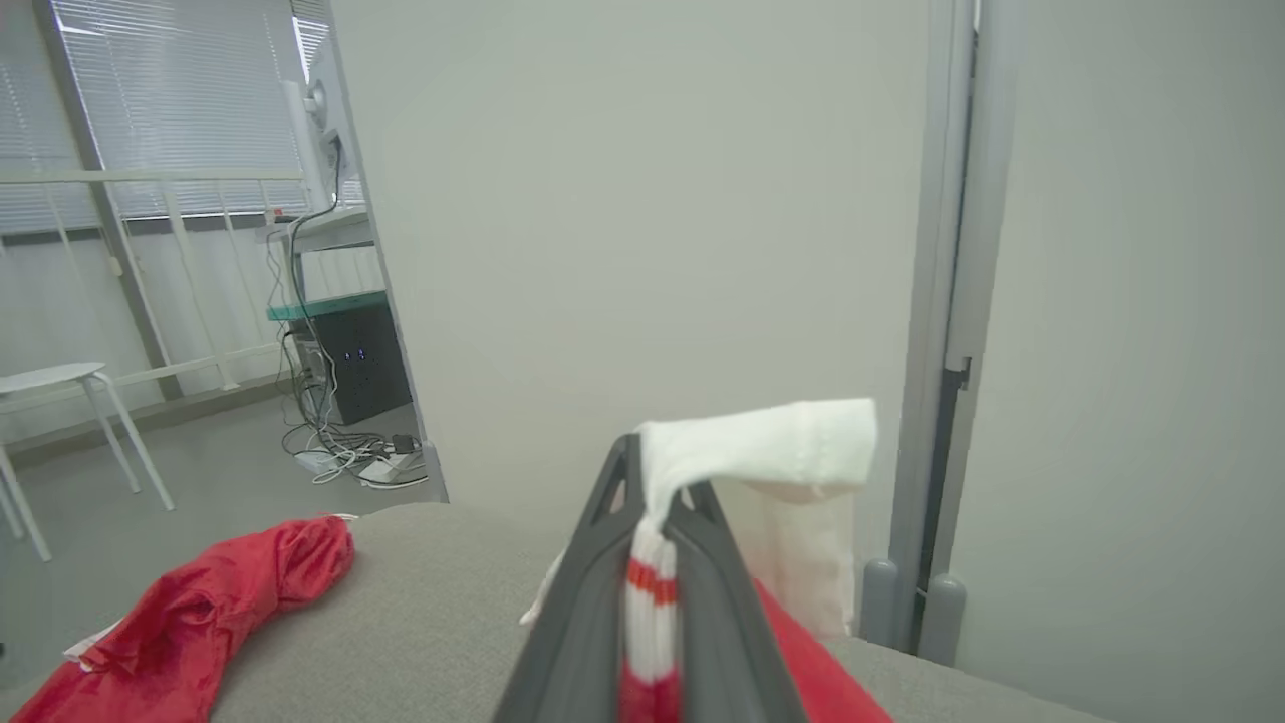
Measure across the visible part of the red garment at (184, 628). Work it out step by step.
True span ≈ 7.7 cm
Opposite edges: (148, 587), (223, 671)
Span in pixels = sqrt((223 - 148)^2 + (671 - 587)^2) = 113 px
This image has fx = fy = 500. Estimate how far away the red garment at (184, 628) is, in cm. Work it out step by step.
Depth = focal length * true span / span in pixels = 500 * 7.7 / 113 = 34.1 cm
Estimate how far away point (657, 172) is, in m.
0.639
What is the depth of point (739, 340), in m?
0.645
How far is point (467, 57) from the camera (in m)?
0.757
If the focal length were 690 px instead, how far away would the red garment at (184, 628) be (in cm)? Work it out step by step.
Depth = focal length * true span / span in pixels = 690 * 7.7 / 113 = 47.0 cm
